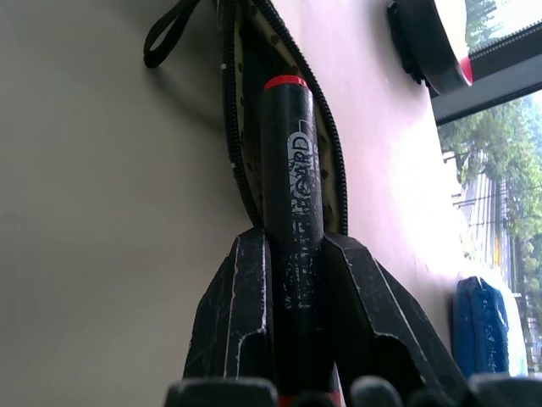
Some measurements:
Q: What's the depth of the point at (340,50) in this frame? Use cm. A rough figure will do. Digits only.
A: 38
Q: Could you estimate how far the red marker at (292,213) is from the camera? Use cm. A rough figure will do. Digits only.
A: 9
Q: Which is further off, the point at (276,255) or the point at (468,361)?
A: point at (468,361)
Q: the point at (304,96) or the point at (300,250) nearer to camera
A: point at (300,250)
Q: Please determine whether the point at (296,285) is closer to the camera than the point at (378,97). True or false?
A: True
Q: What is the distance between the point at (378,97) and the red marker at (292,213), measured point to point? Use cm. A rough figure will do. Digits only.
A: 40
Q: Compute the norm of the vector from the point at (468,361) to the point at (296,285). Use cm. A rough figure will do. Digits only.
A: 38
